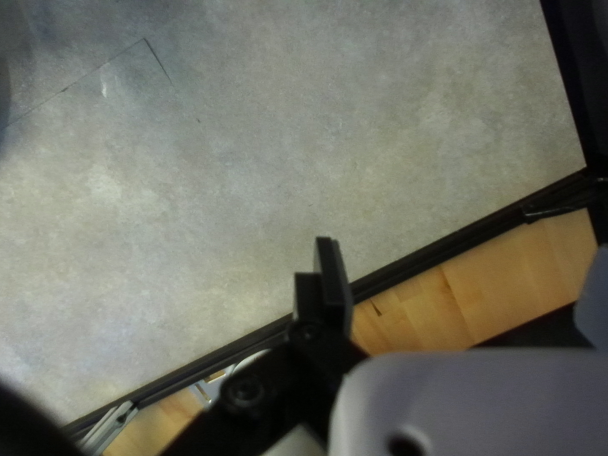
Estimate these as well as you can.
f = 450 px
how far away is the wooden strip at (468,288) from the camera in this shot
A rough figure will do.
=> ~504 millimetres.
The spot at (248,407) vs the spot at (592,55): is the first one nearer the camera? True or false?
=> True.
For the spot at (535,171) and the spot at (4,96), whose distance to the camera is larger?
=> The spot at (535,171).
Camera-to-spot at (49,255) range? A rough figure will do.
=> ~421 millimetres.
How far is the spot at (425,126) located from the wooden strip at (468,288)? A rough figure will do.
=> ~191 millimetres.
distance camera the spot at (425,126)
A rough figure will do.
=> ~420 millimetres.
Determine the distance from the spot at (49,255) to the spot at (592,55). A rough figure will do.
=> ~523 millimetres.
